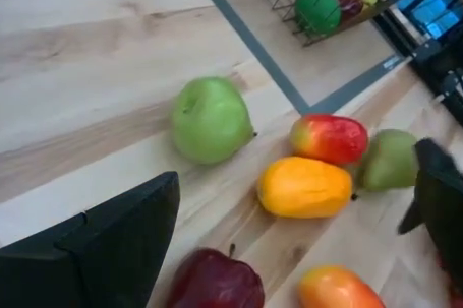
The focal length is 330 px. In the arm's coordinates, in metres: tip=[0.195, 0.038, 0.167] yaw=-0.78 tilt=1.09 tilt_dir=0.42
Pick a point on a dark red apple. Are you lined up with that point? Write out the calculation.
Dark red apple: pixel (218, 283)
Going straight down, the gripper lands at: (136, 280)
Error right in the image ≈ 0.035 m
Error up in the image ≈ -0.007 m
Image right, in the arm's axes = (cos(yaw), sin(yaw)) = (cos(-0.78), sin(-0.78)) = (0.711, -0.703)
Image up, in the arm's axes = (-sin(yaw), cos(yaw)) = (0.703, 0.711)
Move = error right * image right + error up * image up = 0.035 * (0.711, -0.703) + (-0.007) * (0.703, 0.711) = (0.020, -0.030) m
New position = tip + move = (0.195, 0.038) + (0.020, -0.030) = (0.215, 0.008) m
Length of the move = sqrt(0.020^2 + (-0.030)^2) = 0.036 m
Lined up (within 0.02 m)? 0.036 >= 0.02, so no
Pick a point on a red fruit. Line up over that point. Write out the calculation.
Red fruit: pixel (329, 136)
Going straight down, the gripper lands at: (136, 280)
Error right in the image ≈ 0.153 m
Error up in the image ≈ 0.150 m
Image right, in the arm's axes = (cos(yaw), sin(yaw)) = (cos(-0.78), sin(-0.78)) = (0.711, -0.703)
Image up, in the arm's axes = (-sin(yaw), cos(yaw)) = (0.703, 0.711)
Move = error right * image right + error up * image up = 0.153 * (0.711, -0.703) + 0.150 * (0.703, 0.711) = (0.214, -0.001) m
New position = tip + move = (0.195, 0.038) + (0.214, -0.001) = (0.409, 0.037) m
Length of the move = sqrt(0.214^2 + (-0.001)^2) = 0.214 m
Lined up before the move (within 0.02 m)? 0.214 >= 0.02, so no
